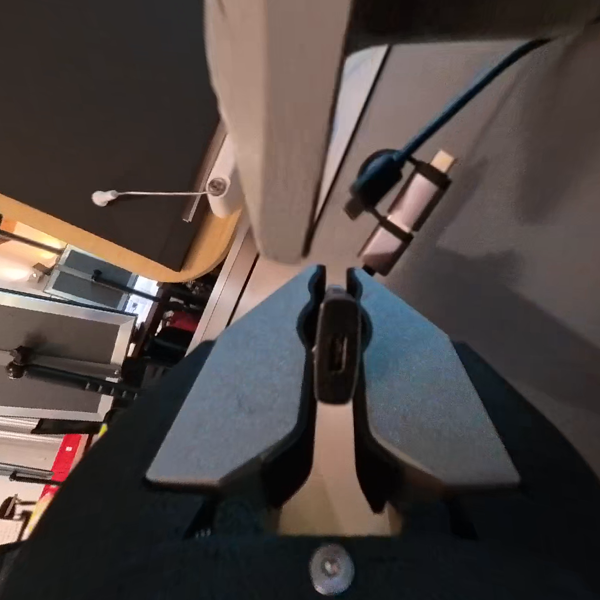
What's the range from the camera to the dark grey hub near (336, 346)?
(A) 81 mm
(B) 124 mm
(A) 81 mm
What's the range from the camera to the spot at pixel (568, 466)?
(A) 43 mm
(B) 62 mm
(B) 62 mm
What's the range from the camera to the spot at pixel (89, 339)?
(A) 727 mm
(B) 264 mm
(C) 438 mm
(A) 727 mm
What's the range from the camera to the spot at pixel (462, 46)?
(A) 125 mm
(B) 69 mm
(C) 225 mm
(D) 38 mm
(C) 225 mm
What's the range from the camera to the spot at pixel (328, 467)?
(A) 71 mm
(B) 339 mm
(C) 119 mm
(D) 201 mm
(D) 201 mm
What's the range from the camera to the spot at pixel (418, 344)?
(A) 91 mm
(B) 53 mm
(A) 91 mm
